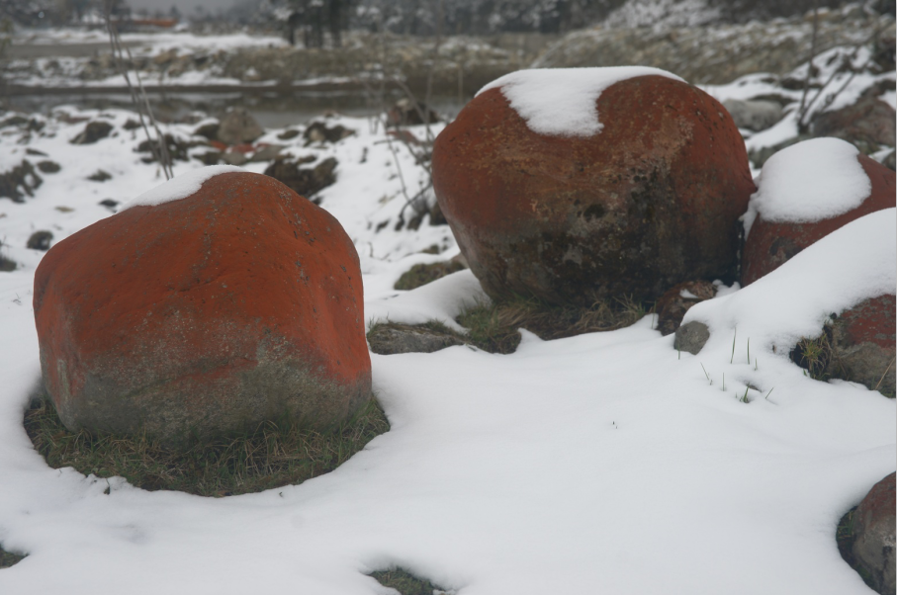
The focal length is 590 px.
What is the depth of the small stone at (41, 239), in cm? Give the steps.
Opposite edges: (27, 240), (52, 240)
Actual size ~ 28.9 cm
Size in pixels = 52 - 27 = 25 px
Depth = focal length * actual size / size in pixels = 590 * 28.9 / 25 = 682.0 cm
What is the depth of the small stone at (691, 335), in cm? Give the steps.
Opposite edges: (674, 337), (709, 337)
Actual size ~ 16.0 cm
Size in pixels = 709 - 674 = 35 px
Depth = focal length * actual size / size in pixels = 590 * 16.0 / 35 = 269.7 cm
